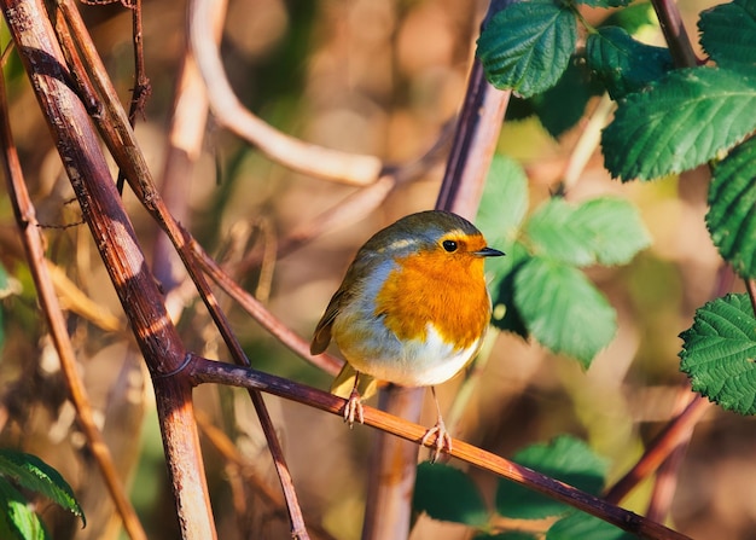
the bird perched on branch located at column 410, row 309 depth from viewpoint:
71.3 centimeters
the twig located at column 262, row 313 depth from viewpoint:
62.7 centimeters
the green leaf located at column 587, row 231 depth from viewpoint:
71.5 centimeters
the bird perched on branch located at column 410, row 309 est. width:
8.0 centimeters
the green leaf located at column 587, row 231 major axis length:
6.5 centimeters
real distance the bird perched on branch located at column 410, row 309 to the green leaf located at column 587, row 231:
10.3 centimeters
